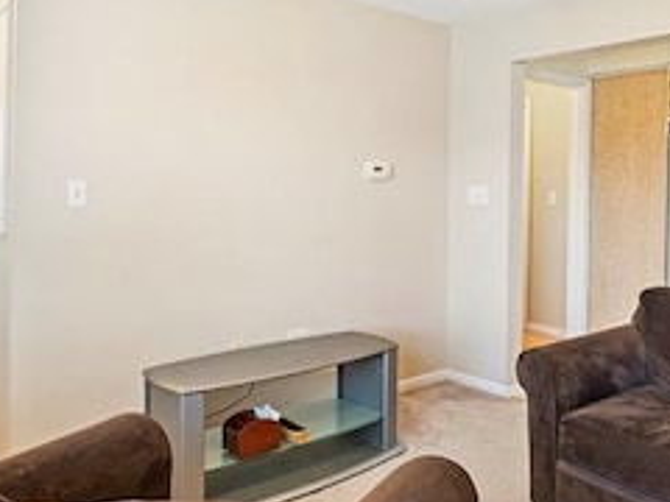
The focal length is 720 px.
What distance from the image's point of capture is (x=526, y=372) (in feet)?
8.88

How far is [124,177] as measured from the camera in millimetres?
3528

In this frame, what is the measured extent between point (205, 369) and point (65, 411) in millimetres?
667

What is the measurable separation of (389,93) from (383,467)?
7.14 feet

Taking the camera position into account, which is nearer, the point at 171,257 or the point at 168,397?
the point at 168,397

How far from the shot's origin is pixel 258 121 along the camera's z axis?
12.7ft

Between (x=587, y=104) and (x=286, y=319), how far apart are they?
270 cm

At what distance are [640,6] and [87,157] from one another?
2.74 metres

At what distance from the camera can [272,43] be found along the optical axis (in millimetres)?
3877

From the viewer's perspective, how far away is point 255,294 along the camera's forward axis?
156 inches

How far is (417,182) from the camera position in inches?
179

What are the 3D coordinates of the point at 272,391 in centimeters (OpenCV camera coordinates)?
(-28, 73, 396)

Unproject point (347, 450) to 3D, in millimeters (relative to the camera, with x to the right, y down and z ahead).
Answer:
(98, 940, 3540)

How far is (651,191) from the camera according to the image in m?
5.01

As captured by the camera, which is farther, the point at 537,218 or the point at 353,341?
the point at 537,218

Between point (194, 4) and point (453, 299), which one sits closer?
point (194, 4)

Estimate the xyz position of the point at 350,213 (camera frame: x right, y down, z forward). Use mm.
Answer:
(128, -229, 4257)

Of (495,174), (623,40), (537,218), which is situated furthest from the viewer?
(537,218)

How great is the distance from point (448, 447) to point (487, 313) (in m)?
1.12

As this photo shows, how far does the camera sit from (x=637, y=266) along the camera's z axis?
5145mm

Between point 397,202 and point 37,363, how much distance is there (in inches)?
82.7

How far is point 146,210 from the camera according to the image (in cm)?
360

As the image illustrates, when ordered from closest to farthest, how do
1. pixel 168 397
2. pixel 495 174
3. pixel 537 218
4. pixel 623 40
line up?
pixel 168 397
pixel 623 40
pixel 495 174
pixel 537 218
